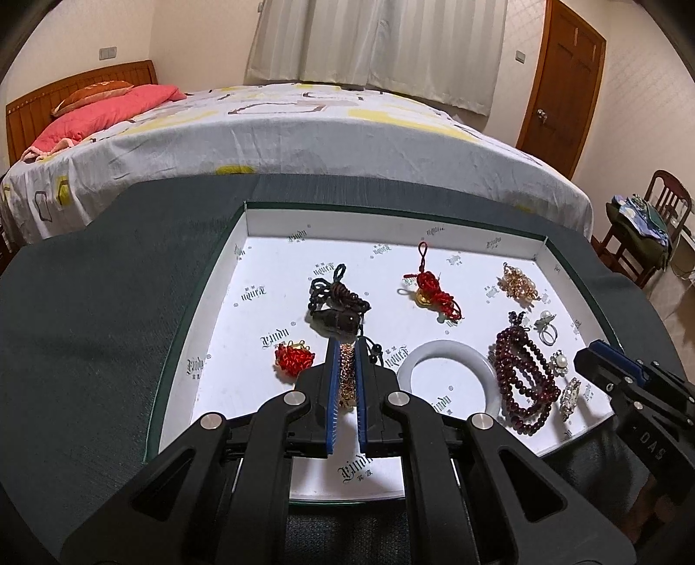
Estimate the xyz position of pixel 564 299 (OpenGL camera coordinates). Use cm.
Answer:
(22.9, -2.0, -21.5)

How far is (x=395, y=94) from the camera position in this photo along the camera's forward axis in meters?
1.400

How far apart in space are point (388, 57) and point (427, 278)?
1.743 m

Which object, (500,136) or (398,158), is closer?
(398,158)

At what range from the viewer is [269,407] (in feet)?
0.224

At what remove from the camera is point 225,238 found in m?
0.184

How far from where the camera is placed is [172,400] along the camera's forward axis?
0.325 ft

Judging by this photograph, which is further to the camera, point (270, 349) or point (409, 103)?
point (409, 103)

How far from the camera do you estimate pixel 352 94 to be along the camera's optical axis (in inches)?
39.90

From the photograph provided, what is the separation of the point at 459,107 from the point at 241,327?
1932 mm

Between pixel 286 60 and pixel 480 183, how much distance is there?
1584 millimetres

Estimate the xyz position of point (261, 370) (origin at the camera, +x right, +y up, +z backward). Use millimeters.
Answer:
(-50, -51, -143)

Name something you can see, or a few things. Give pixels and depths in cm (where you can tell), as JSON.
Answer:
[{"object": "white tray", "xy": [269, 278], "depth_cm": 19.7}, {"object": "bed", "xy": [282, 130], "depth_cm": 38.8}, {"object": "red knot charm", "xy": [429, 285], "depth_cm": 18.9}, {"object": "red tassel charm", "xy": [294, 359], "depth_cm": 13.8}, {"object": "wooden chair", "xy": [643, 274]}, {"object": "black bead cord", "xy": [336, 311]}]

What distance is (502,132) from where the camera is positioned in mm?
1584

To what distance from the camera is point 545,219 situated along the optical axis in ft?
1.422

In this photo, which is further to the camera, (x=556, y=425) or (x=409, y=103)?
(x=409, y=103)

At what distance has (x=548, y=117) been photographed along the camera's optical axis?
140.6cm

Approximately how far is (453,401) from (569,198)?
0.604 meters
